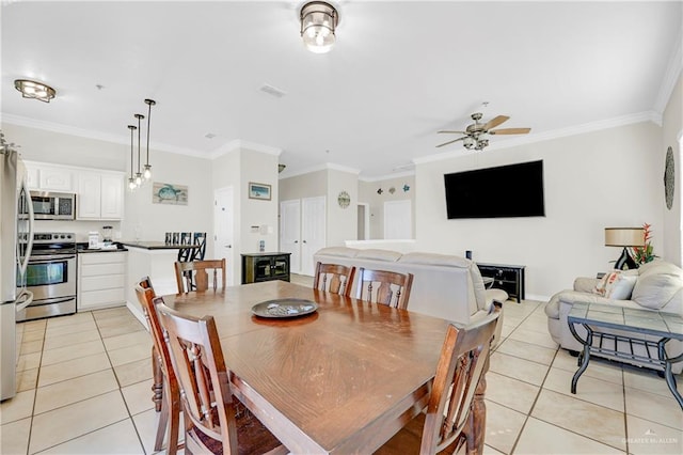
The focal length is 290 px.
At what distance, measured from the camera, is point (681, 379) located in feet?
7.66

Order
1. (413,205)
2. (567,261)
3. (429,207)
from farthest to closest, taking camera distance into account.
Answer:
(413,205)
(429,207)
(567,261)

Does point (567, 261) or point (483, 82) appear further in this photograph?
point (567, 261)

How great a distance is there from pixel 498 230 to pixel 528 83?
290 centimetres

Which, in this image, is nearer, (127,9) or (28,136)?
(127,9)

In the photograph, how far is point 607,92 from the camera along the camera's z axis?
3.52 metres

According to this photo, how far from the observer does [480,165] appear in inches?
224

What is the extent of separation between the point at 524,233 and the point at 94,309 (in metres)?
7.08

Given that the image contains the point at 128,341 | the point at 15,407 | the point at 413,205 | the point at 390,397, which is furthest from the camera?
the point at 413,205

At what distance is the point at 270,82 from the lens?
10.8 feet

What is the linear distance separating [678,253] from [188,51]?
5443mm

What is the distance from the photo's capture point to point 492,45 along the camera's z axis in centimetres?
262

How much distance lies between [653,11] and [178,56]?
3.99 metres

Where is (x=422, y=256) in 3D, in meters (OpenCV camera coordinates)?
(0.79, 0.29, 2.83)

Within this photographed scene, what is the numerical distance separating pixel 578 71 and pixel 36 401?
5576 mm

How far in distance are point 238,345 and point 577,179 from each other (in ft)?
18.4

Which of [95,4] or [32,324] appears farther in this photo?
[32,324]

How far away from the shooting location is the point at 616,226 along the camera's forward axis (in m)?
4.31

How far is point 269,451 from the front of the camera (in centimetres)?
102

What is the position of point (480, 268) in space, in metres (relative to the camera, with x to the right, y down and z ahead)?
(2.55, 0.75, 5.29)

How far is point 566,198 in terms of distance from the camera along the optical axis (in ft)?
15.6

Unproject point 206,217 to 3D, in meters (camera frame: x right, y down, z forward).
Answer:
(-2.78, -0.21, 5.95)

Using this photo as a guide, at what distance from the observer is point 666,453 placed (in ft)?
5.16
